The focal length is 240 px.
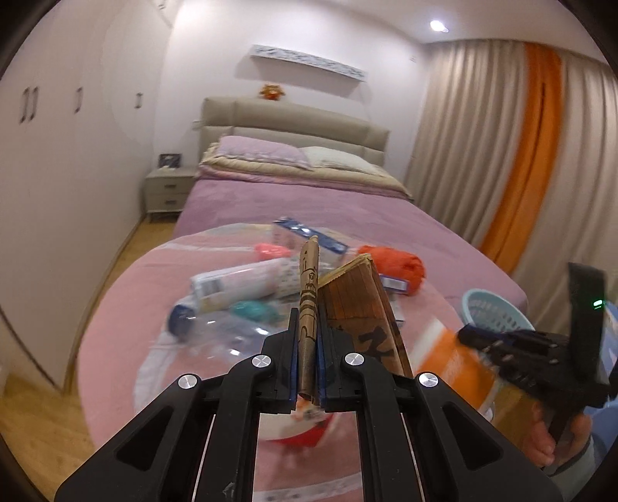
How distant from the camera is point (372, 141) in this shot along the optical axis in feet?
7.179

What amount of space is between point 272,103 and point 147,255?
1.957 m

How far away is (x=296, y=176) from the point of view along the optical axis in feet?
5.133

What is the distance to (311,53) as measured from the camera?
1629 millimetres

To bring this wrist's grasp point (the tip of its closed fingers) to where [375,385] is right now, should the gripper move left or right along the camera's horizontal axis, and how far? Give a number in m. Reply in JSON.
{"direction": "right", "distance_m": 0.020}

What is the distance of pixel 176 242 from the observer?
389 millimetres

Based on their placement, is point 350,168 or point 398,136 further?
point 398,136

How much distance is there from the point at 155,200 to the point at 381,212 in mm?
1803

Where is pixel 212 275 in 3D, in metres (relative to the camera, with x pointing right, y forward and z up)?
(-0.117, 0.268, -0.022)

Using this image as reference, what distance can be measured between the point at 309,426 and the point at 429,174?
264.0cm

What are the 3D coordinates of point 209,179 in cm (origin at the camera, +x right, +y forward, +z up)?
(-64.2, 137.7, 49.9)

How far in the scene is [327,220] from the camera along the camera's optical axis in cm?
112.6

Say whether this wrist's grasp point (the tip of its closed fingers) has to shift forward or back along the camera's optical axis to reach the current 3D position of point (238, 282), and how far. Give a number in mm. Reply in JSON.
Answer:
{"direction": "forward", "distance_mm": 145}

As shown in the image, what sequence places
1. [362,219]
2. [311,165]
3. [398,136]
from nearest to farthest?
1. [362,219]
2. [311,165]
3. [398,136]

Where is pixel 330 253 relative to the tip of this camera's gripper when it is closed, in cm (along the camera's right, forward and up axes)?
(3.1, 22.7, 4.0)

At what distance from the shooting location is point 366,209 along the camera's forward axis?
4.609 feet

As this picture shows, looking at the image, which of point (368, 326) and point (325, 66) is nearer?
point (368, 326)

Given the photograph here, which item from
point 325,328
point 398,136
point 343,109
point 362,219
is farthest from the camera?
point 398,136

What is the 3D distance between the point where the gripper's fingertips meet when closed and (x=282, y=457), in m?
0.146

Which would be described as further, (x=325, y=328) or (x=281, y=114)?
(x=281, y=114)

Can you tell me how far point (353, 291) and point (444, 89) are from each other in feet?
9.197

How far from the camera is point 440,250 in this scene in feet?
3.646

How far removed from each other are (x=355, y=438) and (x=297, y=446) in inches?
2.26

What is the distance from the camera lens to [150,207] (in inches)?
67.14

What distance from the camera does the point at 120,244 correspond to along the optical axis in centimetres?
131.2

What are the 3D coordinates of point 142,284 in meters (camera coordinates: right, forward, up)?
(-0.248, 0.288, -0.041)

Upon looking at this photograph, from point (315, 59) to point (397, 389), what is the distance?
7.993 ft
